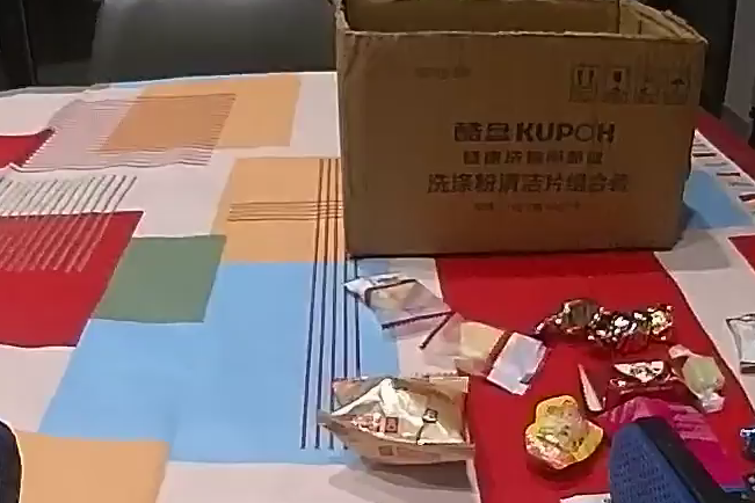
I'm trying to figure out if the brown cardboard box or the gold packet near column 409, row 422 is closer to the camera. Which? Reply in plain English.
That would be the gold packet.

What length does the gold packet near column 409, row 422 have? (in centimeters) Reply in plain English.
I make the gold packet near column 409, row 422 about 6.2 centimetres.

